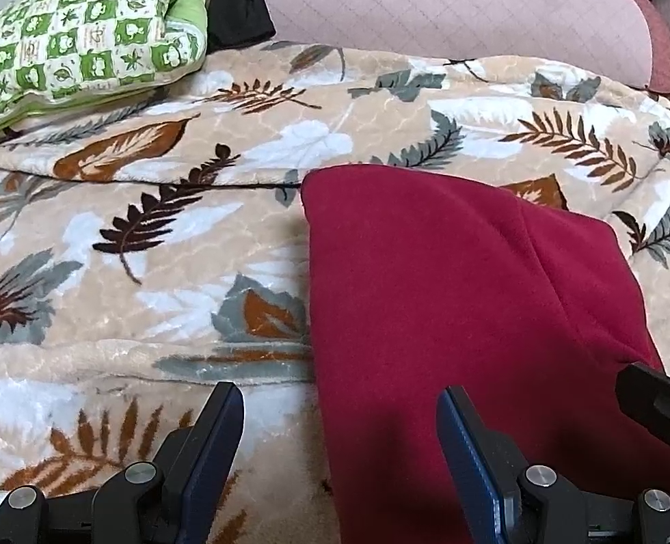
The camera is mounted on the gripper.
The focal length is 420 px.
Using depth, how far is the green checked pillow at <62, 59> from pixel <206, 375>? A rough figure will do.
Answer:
Somewhere around 444 mm.
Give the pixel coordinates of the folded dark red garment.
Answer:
<453, 339>
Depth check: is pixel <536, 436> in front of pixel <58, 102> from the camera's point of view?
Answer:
Yes
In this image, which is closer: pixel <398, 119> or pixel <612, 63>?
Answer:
Pixel <398, 119> is in front.
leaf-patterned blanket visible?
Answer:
Yes
